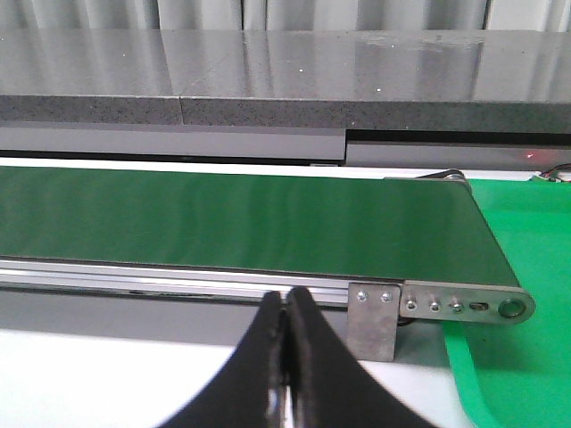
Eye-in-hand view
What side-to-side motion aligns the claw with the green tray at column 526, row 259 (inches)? 8.9 inches right
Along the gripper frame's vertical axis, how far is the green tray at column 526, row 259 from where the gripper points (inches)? 4.9 inches down
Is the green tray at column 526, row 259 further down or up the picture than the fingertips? up
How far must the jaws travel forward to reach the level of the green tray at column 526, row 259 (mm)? 279 millimetres
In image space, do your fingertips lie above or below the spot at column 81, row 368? above
